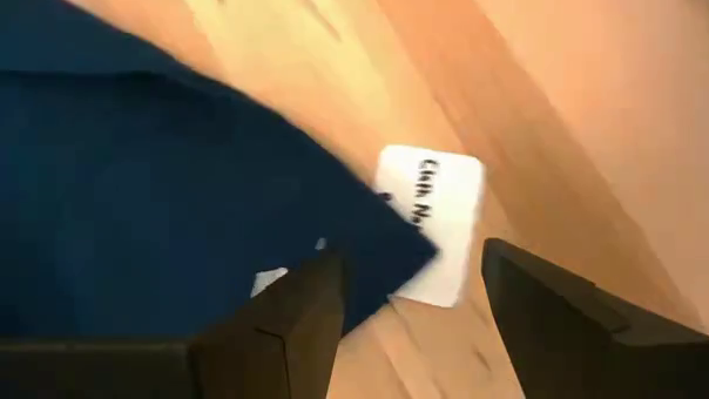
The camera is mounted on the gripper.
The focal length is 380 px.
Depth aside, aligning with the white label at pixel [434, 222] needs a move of 0.3 in right and 0.1 in up.
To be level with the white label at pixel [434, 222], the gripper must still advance 0.7 in.
